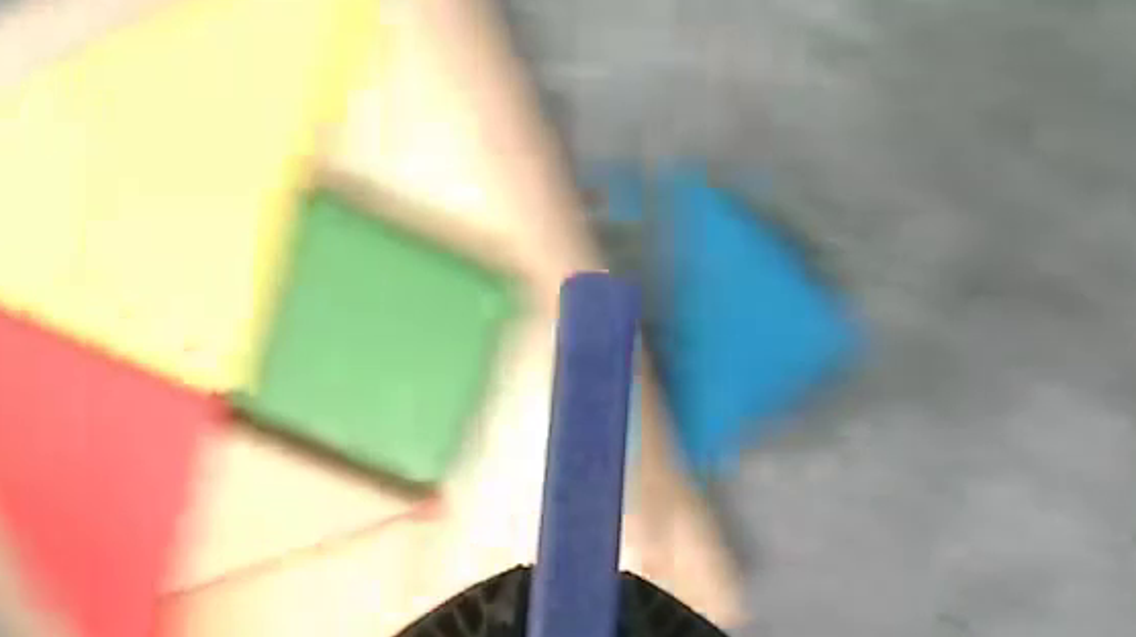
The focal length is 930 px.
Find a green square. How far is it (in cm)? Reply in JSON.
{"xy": [372, 335], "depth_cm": 14.3}
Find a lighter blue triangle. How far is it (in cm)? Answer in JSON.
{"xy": [740, 327], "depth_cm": 14.2}
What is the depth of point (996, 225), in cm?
13.6
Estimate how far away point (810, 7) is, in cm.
13.0
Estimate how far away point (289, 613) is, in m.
0.16
